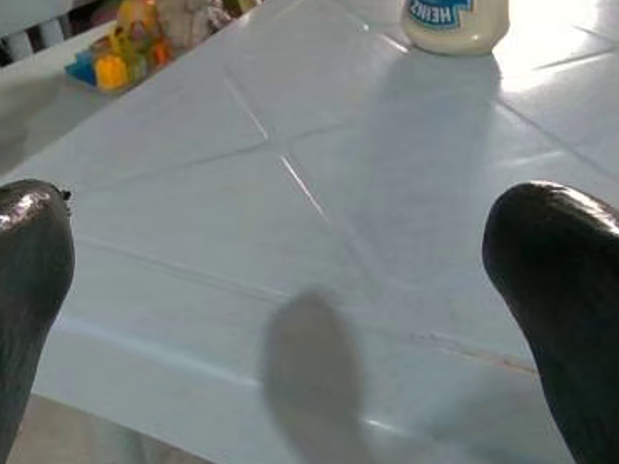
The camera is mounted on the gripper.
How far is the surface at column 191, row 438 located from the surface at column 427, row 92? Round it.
Close to 22 centimetres.
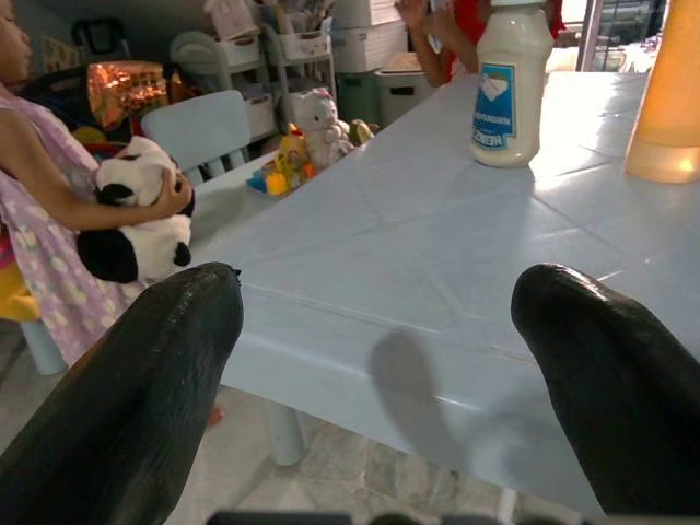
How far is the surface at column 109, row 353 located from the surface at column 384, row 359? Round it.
Close to 14 centimetres.
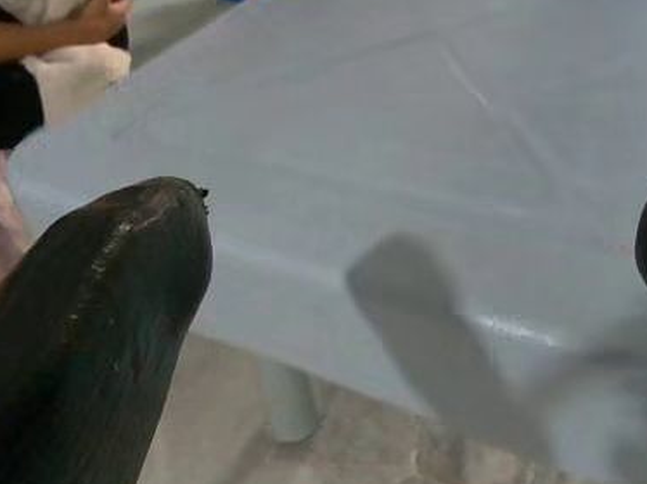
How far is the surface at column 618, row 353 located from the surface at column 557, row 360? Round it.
Close to 1 centimetre.
